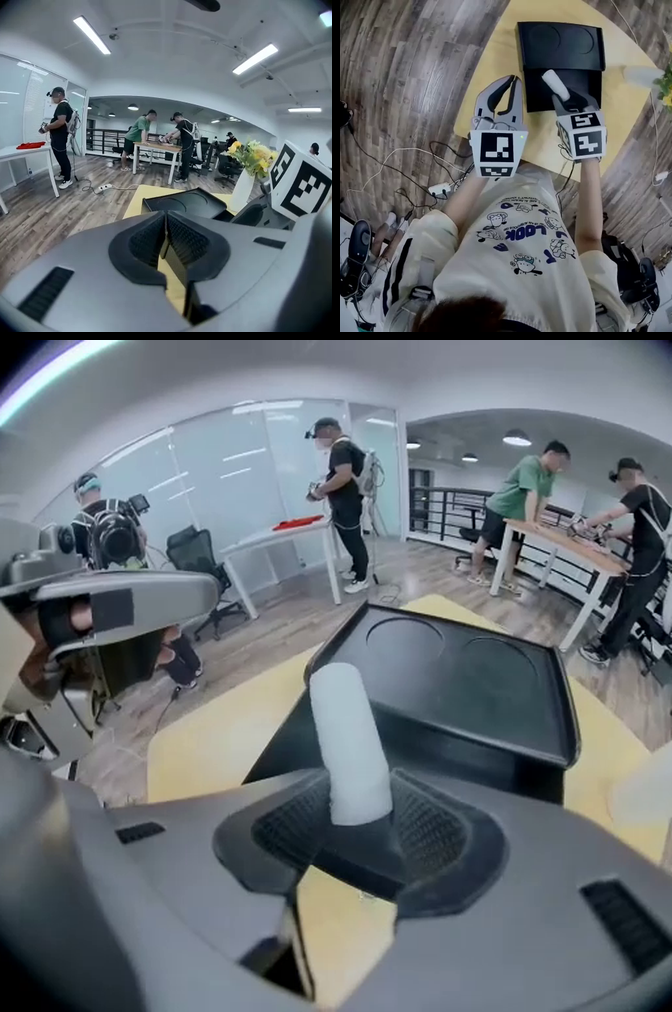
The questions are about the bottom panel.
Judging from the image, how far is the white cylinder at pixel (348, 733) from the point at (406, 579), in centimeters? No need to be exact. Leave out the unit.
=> 241
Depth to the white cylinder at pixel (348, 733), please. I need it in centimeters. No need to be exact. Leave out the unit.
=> 11
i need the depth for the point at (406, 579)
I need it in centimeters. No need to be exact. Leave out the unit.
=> 207
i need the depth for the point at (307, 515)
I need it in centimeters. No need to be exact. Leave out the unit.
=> 233
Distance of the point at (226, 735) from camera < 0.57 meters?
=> yes
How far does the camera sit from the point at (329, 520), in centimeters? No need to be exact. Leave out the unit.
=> 143
